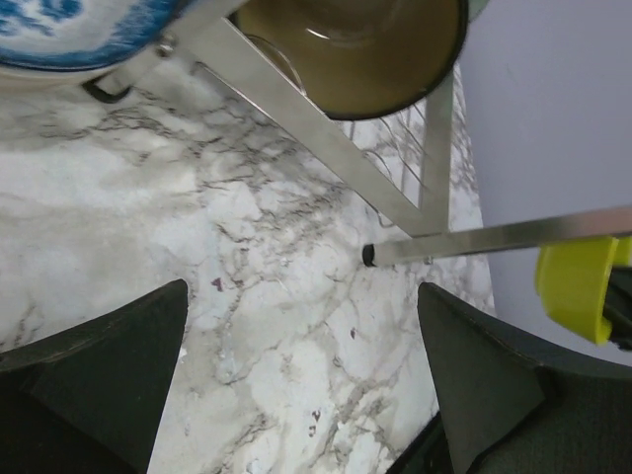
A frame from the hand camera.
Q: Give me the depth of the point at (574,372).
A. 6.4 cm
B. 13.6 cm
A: A
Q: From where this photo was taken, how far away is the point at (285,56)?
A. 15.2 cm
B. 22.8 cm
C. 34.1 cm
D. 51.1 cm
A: B
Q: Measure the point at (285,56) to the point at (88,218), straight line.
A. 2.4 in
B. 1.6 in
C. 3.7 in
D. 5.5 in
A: D
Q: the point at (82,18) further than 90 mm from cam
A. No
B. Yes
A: B
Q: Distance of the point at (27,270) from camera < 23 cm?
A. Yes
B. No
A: A
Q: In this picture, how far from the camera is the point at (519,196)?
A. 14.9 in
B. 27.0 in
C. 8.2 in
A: B
